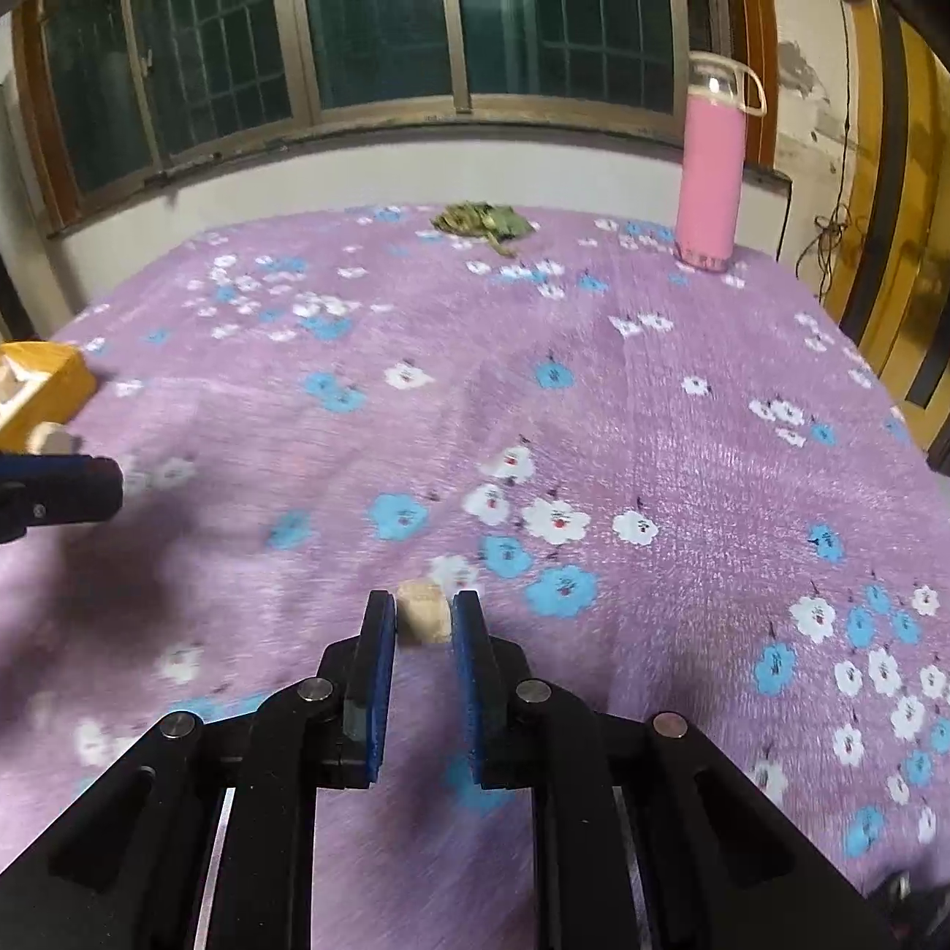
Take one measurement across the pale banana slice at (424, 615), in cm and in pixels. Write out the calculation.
Real span ≈ 1.8 cm
Opposite edges: (418, 580), (429, 643)
Span in pixels = √((429 − 418)² + (643 − 580)²) = 64 px
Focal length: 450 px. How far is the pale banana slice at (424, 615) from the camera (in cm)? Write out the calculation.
Depth = focal length × real span ÷ span in pixels = 450 × 1.8 ÷ 64 = 12.7 cm
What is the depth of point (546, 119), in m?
0.813
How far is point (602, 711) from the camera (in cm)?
12.2
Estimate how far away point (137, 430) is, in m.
0.245
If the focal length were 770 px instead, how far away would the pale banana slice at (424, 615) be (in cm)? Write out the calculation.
Depth = focal length × real span ÷ span in pixels = 770 × 1.8 ÷ 64 = 21.7 cm
